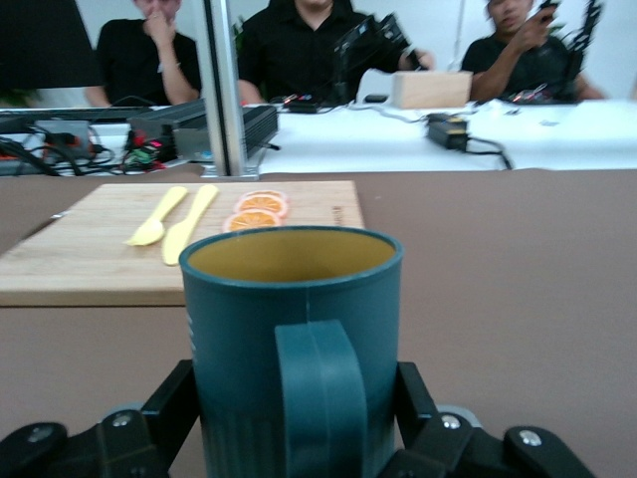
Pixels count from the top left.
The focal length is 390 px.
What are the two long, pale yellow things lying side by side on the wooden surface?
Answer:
A fork and a knife
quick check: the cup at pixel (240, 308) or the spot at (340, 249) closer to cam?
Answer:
The cup at pixel (240, 308), by the look of it.
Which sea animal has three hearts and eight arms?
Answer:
An octopus has three hearts and eight arms.
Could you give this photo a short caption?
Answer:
Robot gripper holding a mug
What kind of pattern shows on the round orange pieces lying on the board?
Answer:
Citrus segments radiating from the center
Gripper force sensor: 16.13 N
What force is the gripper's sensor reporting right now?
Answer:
The gripper's force sensor reads 16.13 N.
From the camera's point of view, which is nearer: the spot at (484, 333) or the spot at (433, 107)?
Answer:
The spot at (484, 333), by the look of it.
